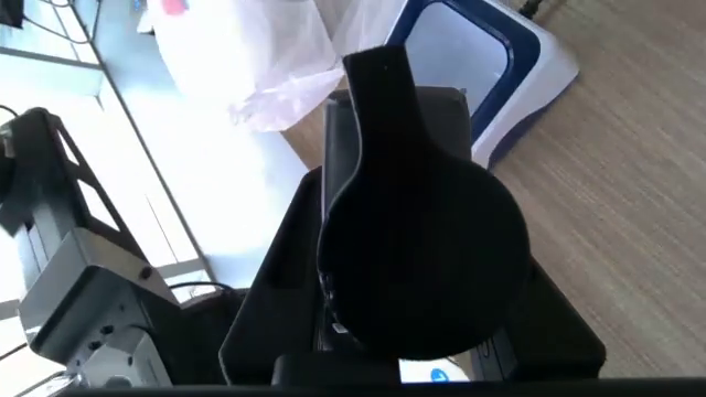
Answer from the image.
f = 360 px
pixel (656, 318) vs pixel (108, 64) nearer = Pixel (656, 318)
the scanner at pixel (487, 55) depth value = 7.1 inches
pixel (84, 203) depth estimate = 15.3 inches
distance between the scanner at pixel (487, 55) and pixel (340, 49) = 6.2 inches
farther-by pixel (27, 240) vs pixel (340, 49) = 3.8 inches
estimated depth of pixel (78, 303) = 14.2 inches
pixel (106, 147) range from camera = 94.0 inches
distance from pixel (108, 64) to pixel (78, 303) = 114.9 inches
